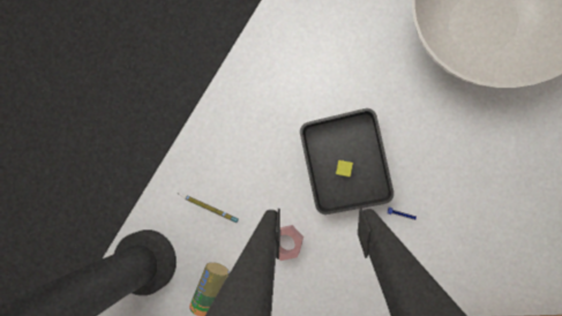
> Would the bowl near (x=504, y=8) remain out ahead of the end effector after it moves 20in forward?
No.
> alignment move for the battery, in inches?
4.9in left, 8.3in down.
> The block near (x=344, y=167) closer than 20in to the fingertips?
Yes.
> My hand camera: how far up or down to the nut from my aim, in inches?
6.0in down.
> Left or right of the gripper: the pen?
Left.
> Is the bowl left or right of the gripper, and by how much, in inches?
9.3in right.
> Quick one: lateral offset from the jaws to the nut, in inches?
0.3in left.
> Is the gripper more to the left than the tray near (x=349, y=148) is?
Yes.
